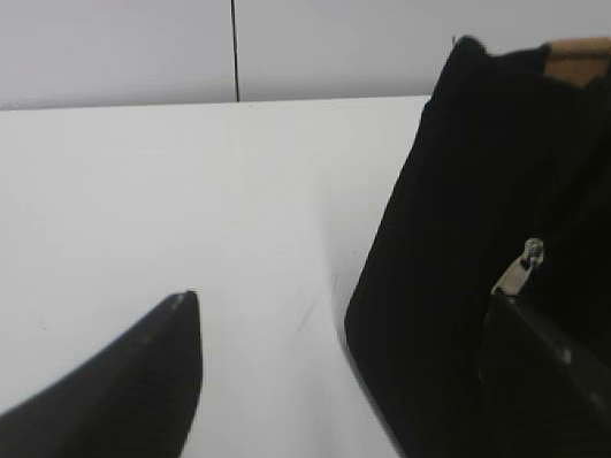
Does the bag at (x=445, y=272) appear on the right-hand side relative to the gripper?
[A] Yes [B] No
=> A
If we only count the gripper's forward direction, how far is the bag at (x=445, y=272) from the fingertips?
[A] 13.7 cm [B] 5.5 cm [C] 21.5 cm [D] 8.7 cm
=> D
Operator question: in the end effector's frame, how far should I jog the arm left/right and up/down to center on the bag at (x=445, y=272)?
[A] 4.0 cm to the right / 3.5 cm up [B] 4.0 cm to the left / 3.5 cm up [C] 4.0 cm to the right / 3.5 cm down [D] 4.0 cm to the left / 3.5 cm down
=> C
